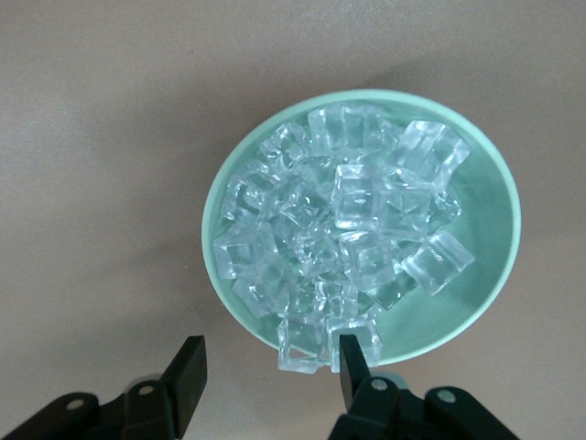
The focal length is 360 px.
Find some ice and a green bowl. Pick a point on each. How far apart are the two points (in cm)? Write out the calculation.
Ice: pixel (438, 261), depth ≈ 16.7 cm
Green bowl: pixel (424, 321), depth ≈ 17.1 cm
Gap in the image plane ≈ 3.0 cm
Depth gap = 17.1 − 16.7 = 0.4 cm
Total distance = √(gap in the image plane² + depth gap²) = √(3.0² + 0.4²) = 3.0 cm
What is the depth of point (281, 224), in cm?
17.4
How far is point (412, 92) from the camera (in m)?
0.17
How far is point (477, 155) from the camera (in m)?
0.14
